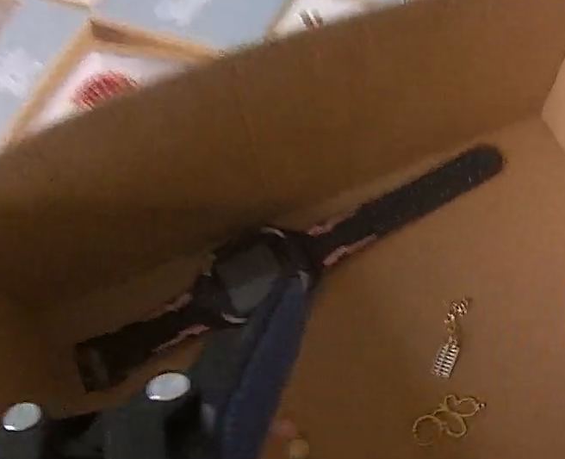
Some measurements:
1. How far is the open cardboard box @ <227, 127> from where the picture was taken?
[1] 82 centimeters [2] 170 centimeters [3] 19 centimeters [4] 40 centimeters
3
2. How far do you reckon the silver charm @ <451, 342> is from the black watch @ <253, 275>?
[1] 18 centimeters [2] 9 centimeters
2
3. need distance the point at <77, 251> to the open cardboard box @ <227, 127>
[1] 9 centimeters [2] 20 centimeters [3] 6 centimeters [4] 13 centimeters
1
